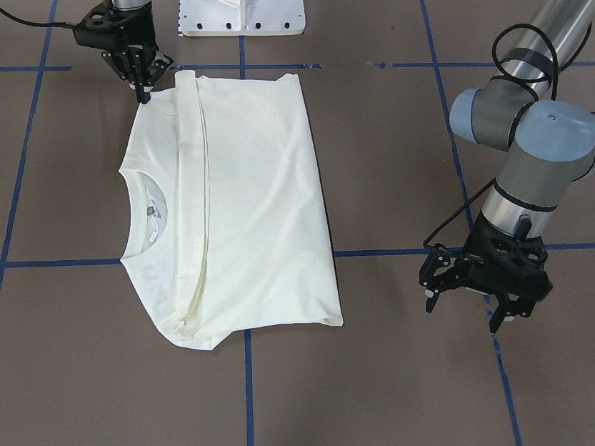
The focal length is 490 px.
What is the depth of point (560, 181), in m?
0.542
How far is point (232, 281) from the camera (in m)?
0.806
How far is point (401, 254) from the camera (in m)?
0.849
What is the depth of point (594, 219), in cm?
88.9
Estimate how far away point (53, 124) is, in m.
0.925
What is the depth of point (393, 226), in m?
0.872
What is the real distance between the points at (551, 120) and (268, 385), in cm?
53.0
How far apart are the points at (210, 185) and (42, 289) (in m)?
0.320
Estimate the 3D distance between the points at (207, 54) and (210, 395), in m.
0.647
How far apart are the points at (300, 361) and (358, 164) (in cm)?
36.7
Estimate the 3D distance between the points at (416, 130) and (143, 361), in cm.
64.1
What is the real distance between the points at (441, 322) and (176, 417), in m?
0.440
